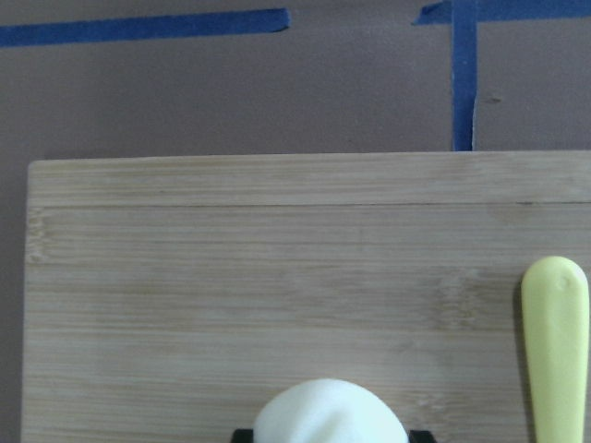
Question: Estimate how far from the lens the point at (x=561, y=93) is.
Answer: The depth is 168 mm.

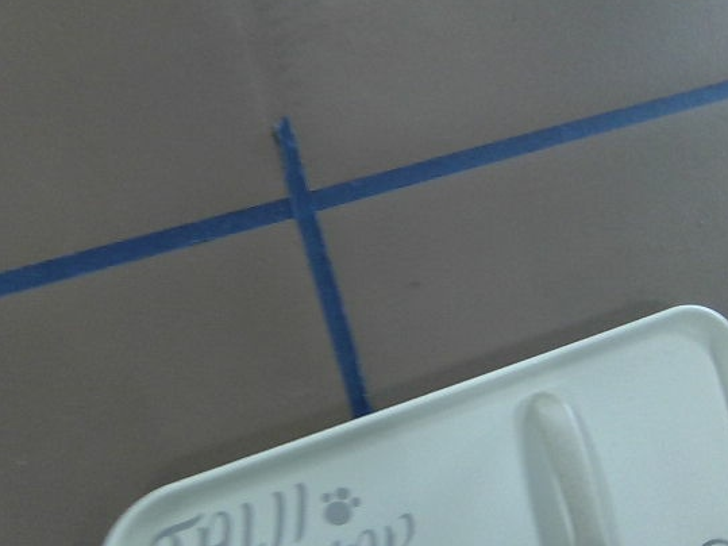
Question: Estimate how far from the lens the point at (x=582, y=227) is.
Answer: The depth is 319 mm.

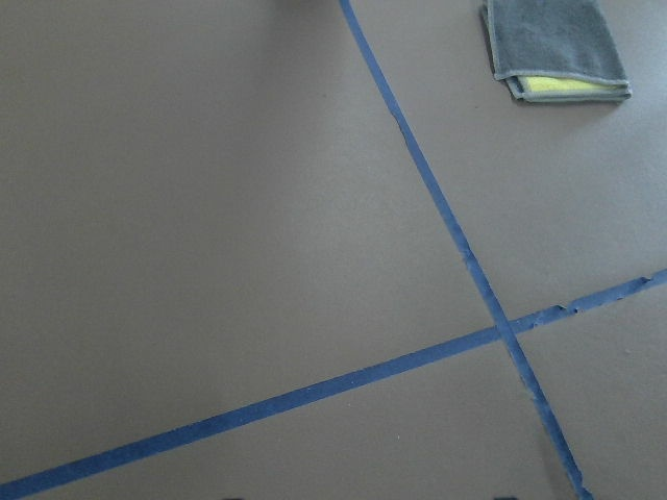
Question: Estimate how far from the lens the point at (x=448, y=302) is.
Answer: The depth is 335 mm.

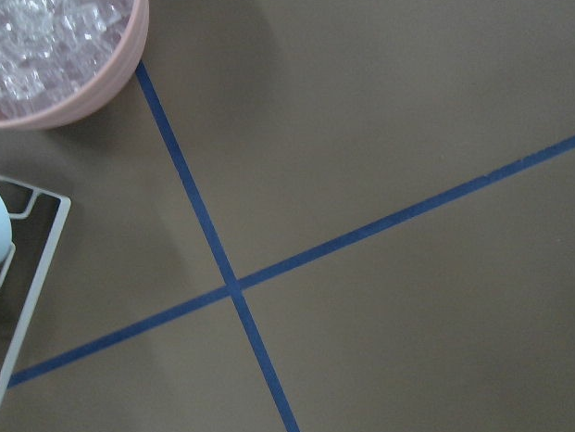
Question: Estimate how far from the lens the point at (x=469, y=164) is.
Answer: The depth is 365 mm.

